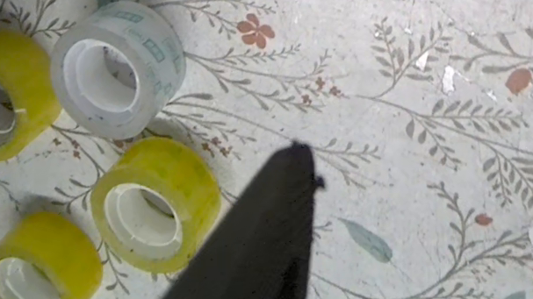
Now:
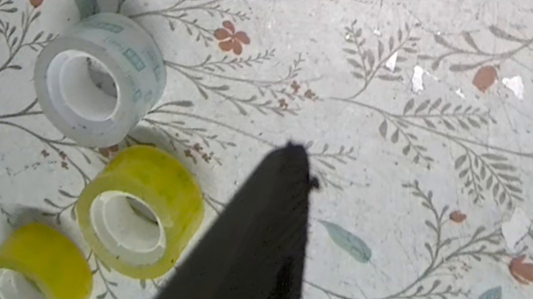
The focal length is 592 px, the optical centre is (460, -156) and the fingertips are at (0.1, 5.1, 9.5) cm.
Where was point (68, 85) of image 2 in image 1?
[85, 75]
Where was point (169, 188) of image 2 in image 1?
[186, 181]
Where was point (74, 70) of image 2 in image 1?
[91, 60]
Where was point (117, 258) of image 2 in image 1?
[130, 251]
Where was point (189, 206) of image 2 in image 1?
[206, 201]
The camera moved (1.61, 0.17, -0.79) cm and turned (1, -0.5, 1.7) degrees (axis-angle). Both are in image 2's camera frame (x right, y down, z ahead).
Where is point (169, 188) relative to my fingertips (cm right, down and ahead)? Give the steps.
Match in image 1: (186, 181)
Lens distortion: small
With the camera's turn undone = (186, 181) rotated by (-1, 0.5, -1.7) degrees = (200, 201)
Disparity in x = 200 - 169 = 31 px
Pixels from centre = 200 - 460 = -260 px
Depth = (focal length × move right - pixels from centre × move ahead) / disparity = (592 × 1.61 - (-260) × (-0.79)) / 31 = (953.12 - 205.4) / 31 = 747.72 / 31 = 24.1 cm
Right of the camera ≈ -11.8 cm
Down from the camera ≈ 13.1 cm
From the fingertips = (right, down, depth) - fingertips = (-11.8, 13.1, 24.1) - (0.1, 5.1, 9.5) = (-11.9, 8.0, 14.6) cm
Between the fingers? no
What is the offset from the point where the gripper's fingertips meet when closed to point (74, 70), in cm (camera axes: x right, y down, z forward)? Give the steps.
Match in image 1: (91, 60)
Lens distortion: small
With the camera's turn undone = (91, 60) rotated by (-1, 0.5, -1.7) degrees = (102, 81)
Disparity in x = 102 - 74 = 28 px
Pixels from centre = 102 - 460 = -358 px
Depth = (focal length × move right - pixels from centre × move ahead) / disparity = (592 × 1.61 - (-358) × (-0.79)) / 28 = (953.12 - 282.82) / 28 = 670.3 / 28 = 23.9 cm
Right of the camera ≈ -15.6 cm
Down from the camera ≈ 8.5 cm
From the fingertips = (right, down, depth) - fingertips = (-15.6, 8.5, 23.9) - (0.1, 5.1, 9.5) = (-15.7, 3.4, 14.4) cm
Between the fingers? no
